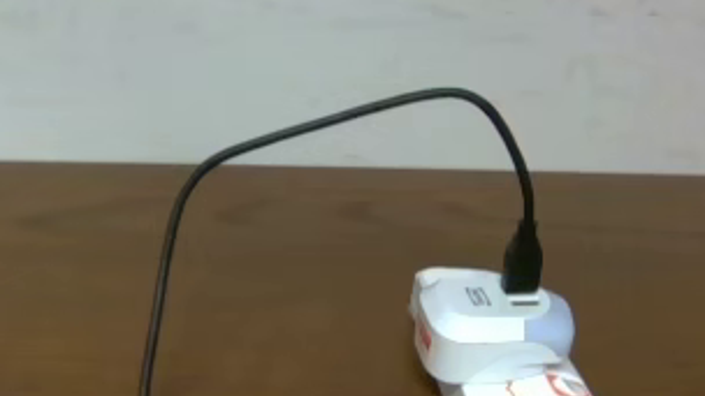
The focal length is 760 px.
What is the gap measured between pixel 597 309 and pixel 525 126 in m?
0.217

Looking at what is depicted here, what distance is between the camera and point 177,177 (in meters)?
0.583

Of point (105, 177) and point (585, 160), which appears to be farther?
point (585, 160)

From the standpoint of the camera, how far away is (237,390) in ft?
1.184

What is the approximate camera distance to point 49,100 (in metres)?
0.571

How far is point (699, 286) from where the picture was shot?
0.502 m

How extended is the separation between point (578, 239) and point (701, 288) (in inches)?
3.31

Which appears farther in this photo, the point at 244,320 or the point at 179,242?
the point at 179,242

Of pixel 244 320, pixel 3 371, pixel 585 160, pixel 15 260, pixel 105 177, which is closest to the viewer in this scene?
pixel 3 371

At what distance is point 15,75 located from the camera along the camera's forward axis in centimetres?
56.0

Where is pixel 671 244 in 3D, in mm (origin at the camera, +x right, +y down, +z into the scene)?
(221, 34, 549)

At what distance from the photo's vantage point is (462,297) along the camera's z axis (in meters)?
0.351

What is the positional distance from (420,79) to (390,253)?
0.173 m

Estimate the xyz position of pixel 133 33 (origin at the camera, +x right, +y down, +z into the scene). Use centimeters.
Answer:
(-16.4, -12.2, 56.2)

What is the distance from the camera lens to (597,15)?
613 millimetres

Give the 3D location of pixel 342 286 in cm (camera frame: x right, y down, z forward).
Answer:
(-0.7, 5.4, 45.8)

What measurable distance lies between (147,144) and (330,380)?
11.98 inches

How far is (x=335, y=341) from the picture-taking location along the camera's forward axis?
1.328 ft

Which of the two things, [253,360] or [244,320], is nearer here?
[253,360]

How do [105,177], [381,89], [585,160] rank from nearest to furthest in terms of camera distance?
[105,177], [381,89], [585,160]

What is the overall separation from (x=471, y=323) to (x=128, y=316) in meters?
0.191

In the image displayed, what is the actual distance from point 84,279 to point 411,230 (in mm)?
223

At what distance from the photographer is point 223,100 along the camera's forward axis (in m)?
0.594
